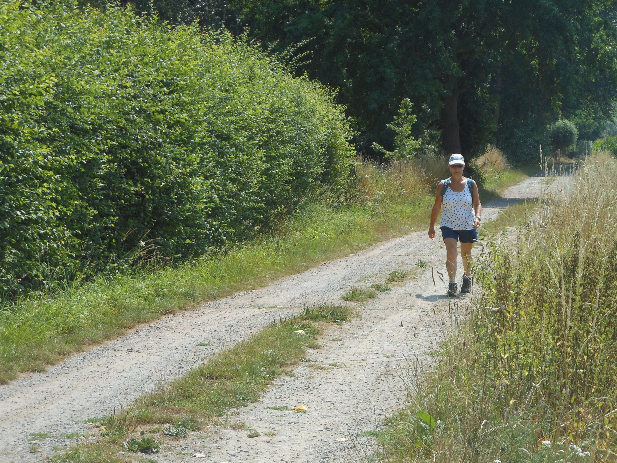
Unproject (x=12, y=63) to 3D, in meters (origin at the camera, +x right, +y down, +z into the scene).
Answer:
(-3.12, -1.77, 13.93)

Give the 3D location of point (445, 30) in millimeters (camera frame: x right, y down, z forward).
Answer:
(4968, -7308, 47807)

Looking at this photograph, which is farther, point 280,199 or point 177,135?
point 280,199

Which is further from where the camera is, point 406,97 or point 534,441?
point 406,97

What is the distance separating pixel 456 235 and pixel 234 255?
4.39m

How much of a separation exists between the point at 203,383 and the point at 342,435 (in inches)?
79.4

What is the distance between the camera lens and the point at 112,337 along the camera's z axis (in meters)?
14.0

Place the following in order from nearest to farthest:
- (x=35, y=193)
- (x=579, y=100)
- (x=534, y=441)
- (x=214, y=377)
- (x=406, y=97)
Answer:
1. (x=534, y=441)
2. (x=214, y=377)
3. (x=35, y=193)
4. (x=406, y=97)
5. (x=579, y=100)

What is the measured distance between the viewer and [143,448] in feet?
27.8

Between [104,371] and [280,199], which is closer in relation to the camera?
[104,371]

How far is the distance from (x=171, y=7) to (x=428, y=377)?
61.9 meters

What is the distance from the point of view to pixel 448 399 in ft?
27.5

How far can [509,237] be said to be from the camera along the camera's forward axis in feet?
92.9

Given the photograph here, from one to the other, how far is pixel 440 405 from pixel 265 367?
3730 mm

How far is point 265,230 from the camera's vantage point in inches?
1047

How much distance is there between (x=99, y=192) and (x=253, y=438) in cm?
848

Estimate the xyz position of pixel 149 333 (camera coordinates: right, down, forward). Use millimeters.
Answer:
(-1727, 1113, 14379)

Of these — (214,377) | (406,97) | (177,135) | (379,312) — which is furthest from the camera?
(406,97)

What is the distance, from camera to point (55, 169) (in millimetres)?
15373

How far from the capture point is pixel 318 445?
351 inches

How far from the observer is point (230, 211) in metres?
22.5

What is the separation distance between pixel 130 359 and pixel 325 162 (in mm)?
22282

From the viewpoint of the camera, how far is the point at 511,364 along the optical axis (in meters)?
8.77
